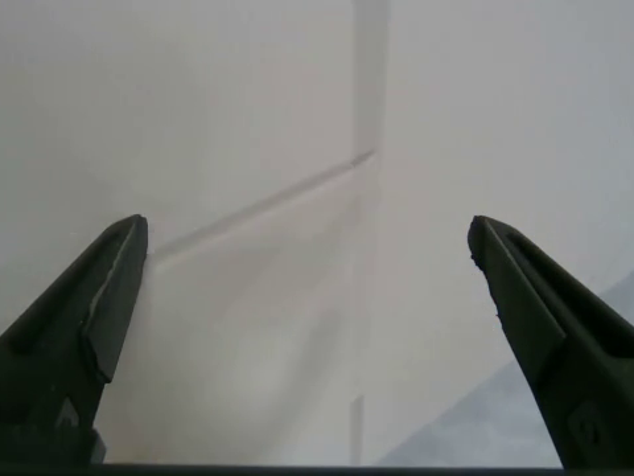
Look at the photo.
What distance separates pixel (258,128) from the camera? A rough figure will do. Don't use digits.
One hundred eighty-six millimetres.

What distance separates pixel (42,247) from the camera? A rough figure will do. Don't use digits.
One hundred forty-nine millimetres.

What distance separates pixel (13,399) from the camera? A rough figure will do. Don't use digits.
Sixty-three millimetres.

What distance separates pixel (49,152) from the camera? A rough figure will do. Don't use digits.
One hundred thirty-five millimetres.

